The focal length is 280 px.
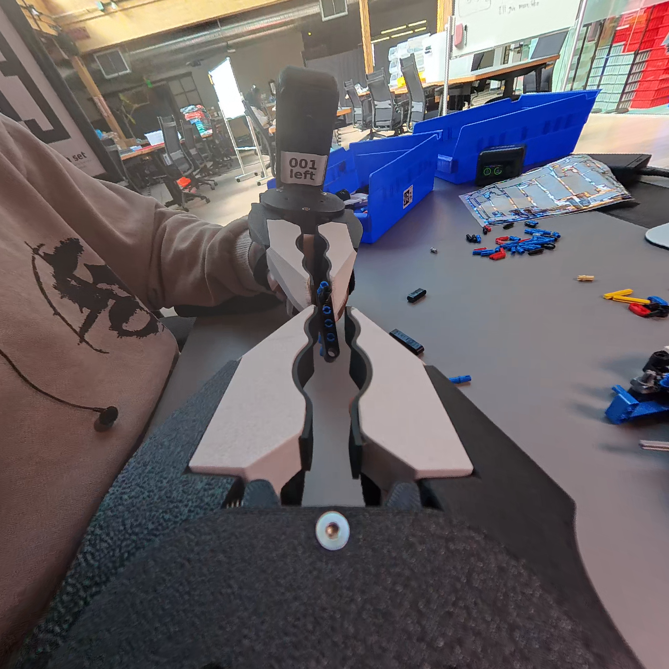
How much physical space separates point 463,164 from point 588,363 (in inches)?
19.99

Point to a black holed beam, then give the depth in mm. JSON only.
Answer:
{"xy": [328, 331], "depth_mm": 144}

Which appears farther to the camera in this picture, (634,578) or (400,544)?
(634,578)

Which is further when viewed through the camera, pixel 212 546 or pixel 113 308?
pixel 113 308

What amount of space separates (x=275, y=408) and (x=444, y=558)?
49mm

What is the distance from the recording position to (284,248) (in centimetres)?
19.2

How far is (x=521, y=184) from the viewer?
1.602 ft

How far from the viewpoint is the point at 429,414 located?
0.076m

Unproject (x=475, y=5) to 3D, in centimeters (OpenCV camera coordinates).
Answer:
(103.5, -242.5, 206.6)

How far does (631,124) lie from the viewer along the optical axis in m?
3.097

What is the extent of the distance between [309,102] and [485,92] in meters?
4.802

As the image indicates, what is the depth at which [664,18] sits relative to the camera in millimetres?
3088

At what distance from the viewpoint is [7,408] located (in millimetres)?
176

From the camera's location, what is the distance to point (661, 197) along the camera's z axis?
0.384 meters

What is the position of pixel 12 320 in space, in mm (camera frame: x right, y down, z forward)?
(-222, -10, 194)

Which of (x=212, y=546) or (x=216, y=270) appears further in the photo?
(x=216, y=270)

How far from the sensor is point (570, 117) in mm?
547

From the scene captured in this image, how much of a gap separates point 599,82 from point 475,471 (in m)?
6.132
